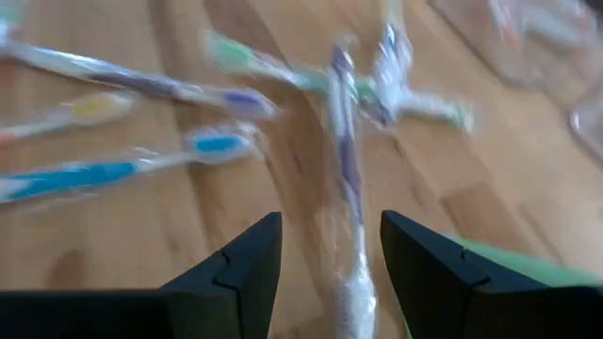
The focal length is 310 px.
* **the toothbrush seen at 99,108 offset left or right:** 139 millimetres left
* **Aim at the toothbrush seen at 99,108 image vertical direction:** up
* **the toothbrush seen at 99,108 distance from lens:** 187 millimetres
